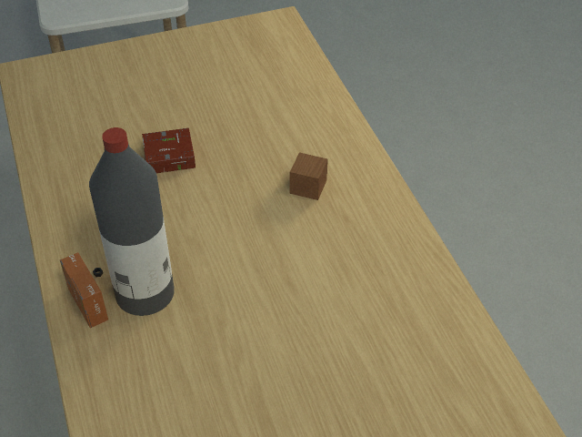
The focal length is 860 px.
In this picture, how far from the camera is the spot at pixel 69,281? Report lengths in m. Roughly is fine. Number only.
1.2
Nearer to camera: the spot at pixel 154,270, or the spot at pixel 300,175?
spot at pixel 154,270
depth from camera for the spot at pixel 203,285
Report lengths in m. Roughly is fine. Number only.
1.3
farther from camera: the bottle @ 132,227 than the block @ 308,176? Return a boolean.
False
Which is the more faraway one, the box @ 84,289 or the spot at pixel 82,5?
spot at pixel 82,5
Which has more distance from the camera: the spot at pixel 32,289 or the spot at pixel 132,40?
spot at pixel 32,289
